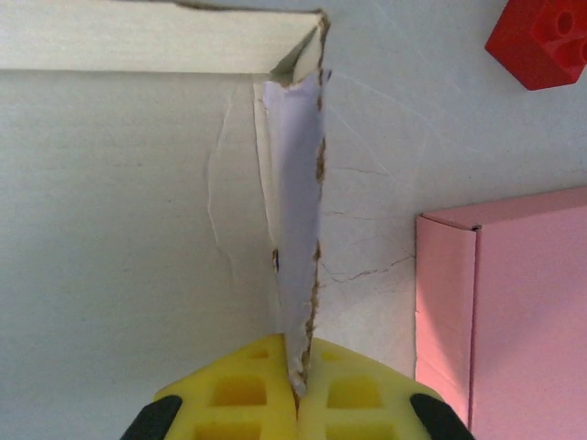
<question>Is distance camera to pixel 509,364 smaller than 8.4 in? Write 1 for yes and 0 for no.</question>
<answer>1</answer>
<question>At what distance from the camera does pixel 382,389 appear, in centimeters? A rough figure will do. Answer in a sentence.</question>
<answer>From the viewpoint of this photo, pixel 382,389 is 7 cm away.</answer>
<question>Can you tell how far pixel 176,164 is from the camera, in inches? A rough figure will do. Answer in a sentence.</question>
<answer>Looking through the camera, pixel 176,164 is about 4 in away.</answer>
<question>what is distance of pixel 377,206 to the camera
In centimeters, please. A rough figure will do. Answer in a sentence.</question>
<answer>The z-distance from the camera to pixel 377,206 is 14 cm.</answer>
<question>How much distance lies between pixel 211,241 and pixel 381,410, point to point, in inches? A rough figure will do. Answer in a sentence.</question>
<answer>The distance from pixel 211,241 to pixel 381,410 is 3 in.</answer>
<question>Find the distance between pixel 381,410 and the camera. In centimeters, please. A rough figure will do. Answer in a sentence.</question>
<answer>Along the camera's viewing axis, pixel 381,410 is 6 cm out.</answer>
